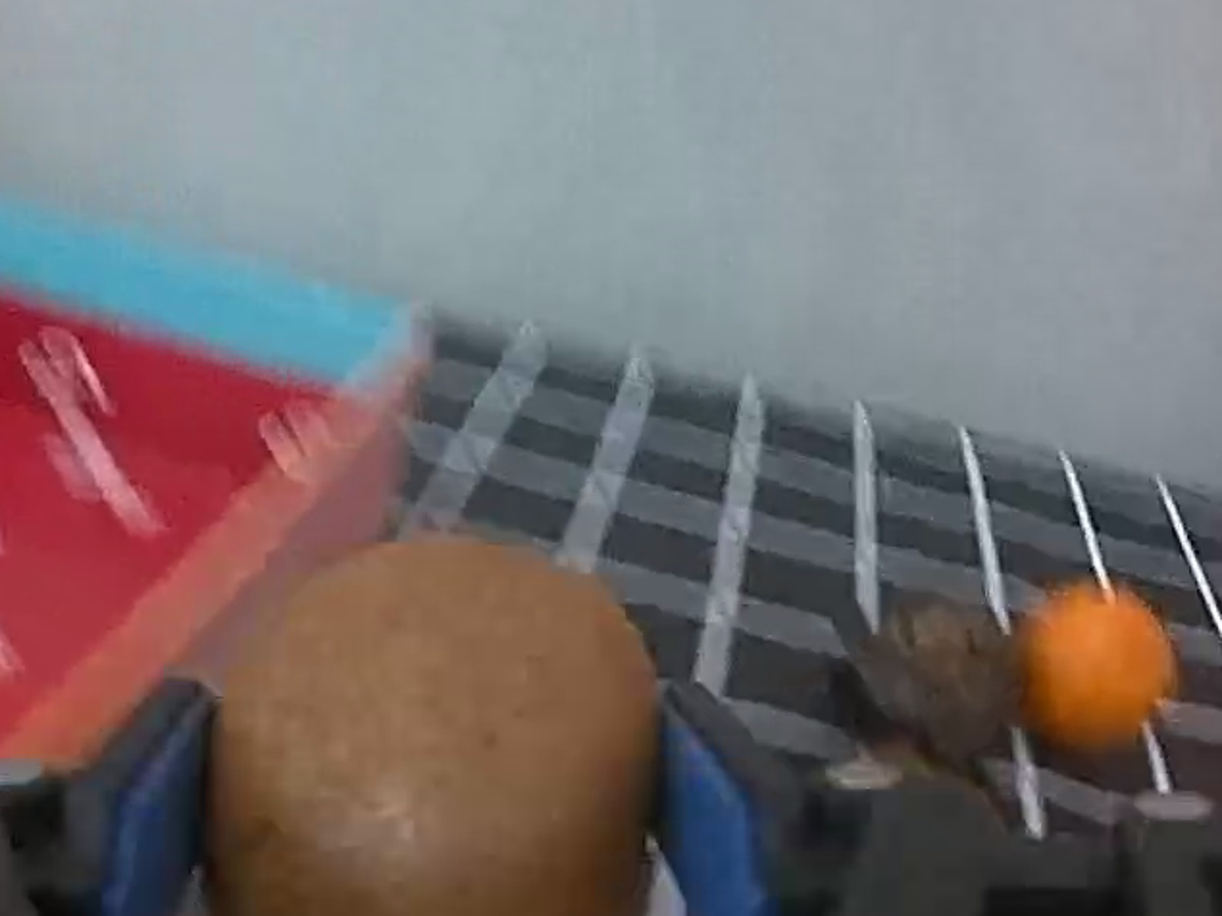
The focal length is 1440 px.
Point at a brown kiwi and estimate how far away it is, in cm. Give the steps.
Position in the image: (433, 736)
Opposite edges: (209, 772), (646, 832)
Size in the image = √((646 - 209)² + (832 - 772)²) = 441 px
True size ≈ 3.7 cm
Depth = focal length × true size / size in the image = 1440 × 3.7 / 441 = 12.1 cm
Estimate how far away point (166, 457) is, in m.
0.35
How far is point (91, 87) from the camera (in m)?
0.54
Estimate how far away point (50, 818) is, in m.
0.10
